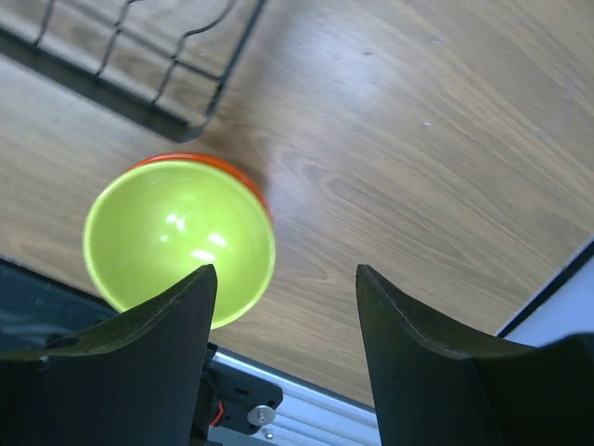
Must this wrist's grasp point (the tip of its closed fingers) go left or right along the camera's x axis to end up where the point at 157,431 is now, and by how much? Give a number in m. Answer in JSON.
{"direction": "left", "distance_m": 0.028}

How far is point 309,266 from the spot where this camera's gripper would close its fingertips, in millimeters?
176

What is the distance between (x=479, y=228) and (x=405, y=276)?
79 millimetres

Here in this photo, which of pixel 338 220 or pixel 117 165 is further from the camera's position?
pixel 338 220

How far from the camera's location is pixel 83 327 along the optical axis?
0.326 m

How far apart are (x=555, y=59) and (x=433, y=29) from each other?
0.100m

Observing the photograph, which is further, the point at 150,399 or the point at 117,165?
the point at 117,165

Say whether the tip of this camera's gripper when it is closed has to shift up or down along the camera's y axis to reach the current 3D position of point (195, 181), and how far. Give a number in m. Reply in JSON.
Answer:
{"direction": "up", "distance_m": 0.048}

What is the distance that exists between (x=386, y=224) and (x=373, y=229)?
0.47 inches

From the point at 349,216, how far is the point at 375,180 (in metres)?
0.036

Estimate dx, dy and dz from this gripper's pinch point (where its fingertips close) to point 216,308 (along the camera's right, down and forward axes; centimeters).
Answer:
(-4.9, 3.6, 9.5)

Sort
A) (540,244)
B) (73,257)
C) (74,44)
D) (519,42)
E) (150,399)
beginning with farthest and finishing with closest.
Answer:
(540,244) → (73,257) → (519,42) → (74,44) → (150,399)

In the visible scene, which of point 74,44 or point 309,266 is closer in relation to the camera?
point 74,44

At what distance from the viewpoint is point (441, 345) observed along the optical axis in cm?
6.9

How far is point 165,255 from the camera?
0.256 metres

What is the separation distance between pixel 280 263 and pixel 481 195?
0.183m

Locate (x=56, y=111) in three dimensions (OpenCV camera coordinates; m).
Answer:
(-0.170, -0.079, 0.251)

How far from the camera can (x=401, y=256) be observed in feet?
1.080

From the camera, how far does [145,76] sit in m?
0.248

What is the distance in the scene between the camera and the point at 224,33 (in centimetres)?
24.2

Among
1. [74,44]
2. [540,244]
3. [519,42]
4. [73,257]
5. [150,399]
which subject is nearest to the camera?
[150,399]

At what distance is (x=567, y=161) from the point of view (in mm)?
307

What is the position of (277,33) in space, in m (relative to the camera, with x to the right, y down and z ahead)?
(-0.015, -0.130, 0.246)

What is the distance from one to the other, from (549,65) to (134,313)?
32.6cm

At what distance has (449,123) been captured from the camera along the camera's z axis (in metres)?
0.283

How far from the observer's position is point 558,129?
0.294 metres

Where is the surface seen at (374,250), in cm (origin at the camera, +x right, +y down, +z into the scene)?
(6.6, 2.3, 32.4)
